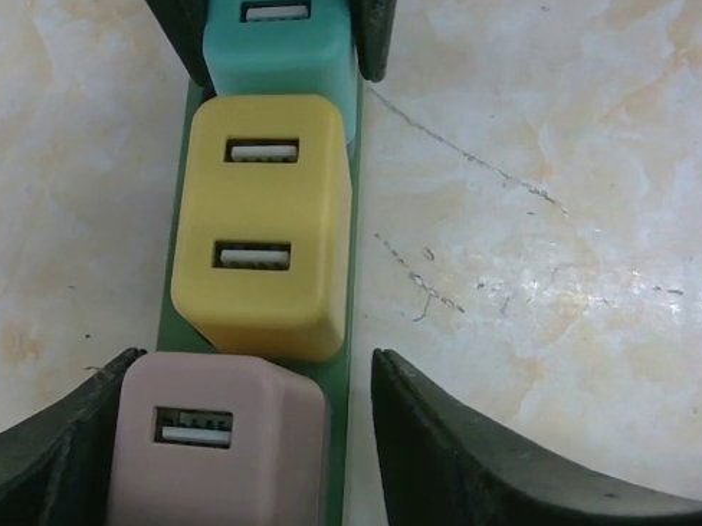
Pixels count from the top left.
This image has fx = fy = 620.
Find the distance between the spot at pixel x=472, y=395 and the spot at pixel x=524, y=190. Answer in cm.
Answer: ~6cm
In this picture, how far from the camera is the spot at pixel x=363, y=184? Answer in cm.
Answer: About 18cm from the camera.
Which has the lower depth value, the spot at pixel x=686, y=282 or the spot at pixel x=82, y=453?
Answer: Pretty sure it's the spot at pixel x=82, y=453.
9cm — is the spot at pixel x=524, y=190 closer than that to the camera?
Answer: No
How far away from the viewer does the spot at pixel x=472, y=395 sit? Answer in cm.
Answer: About 16cm from the camera.
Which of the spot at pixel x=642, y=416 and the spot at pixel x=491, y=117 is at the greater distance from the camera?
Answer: The spot at pixel x=491, y=117 is the more distant one.
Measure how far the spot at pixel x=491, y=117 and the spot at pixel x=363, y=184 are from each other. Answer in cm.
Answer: Around 4cm.
